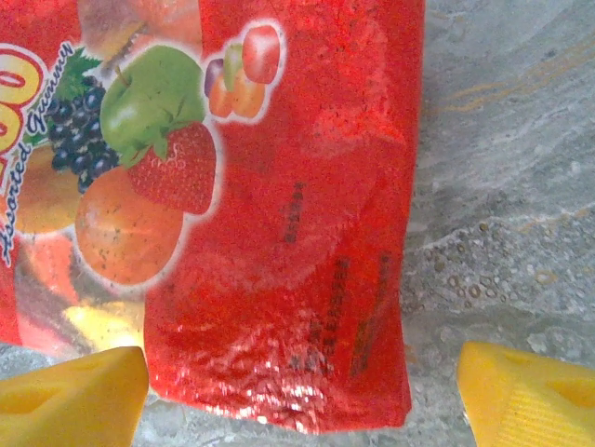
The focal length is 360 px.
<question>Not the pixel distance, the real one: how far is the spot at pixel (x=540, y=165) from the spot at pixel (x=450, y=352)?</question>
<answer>Roughly 6.8 cm in a straight line.</answer>
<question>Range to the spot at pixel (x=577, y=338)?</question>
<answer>I'd estimate 11.0 cm.</answer>
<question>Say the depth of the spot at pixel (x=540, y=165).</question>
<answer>Estimated at 11.4 cm.</answer>
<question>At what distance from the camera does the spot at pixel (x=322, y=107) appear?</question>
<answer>It's about 8.8 cm away.</answer>
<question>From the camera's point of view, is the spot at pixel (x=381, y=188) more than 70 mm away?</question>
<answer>yes</answer>
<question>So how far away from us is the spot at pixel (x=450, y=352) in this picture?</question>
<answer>12.4 cm or so.</answer>
